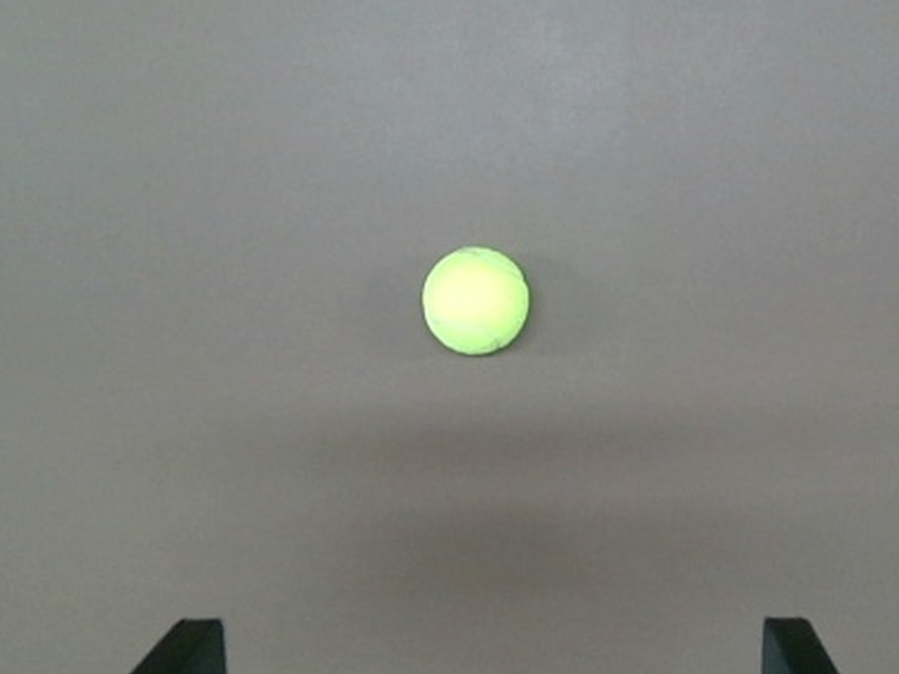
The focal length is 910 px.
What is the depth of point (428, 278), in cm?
60.0
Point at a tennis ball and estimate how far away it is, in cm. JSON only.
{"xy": [477, 301], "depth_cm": 55.0}
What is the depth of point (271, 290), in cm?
60.1
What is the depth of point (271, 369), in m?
0.605
